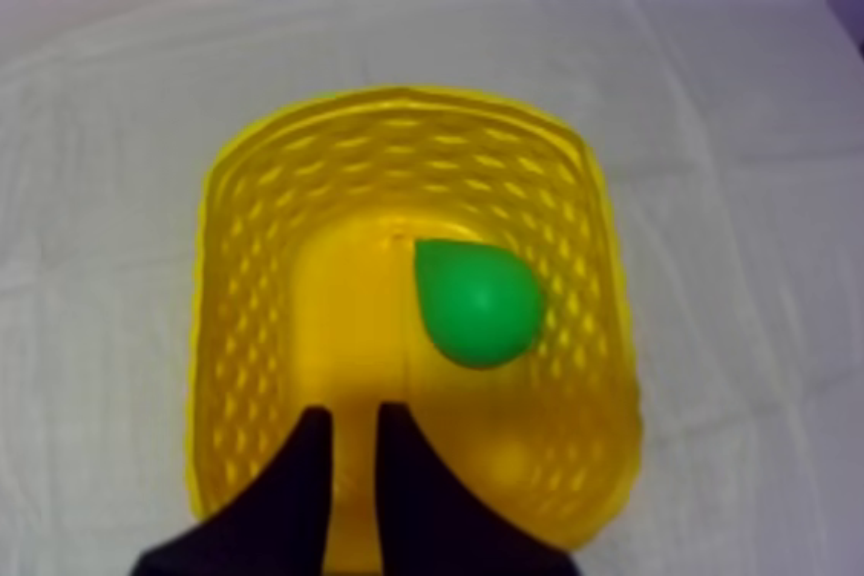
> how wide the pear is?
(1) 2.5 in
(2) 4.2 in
1
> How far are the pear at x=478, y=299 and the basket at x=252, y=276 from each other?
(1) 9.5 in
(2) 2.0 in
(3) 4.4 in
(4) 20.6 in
3
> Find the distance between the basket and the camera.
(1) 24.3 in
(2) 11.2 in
2
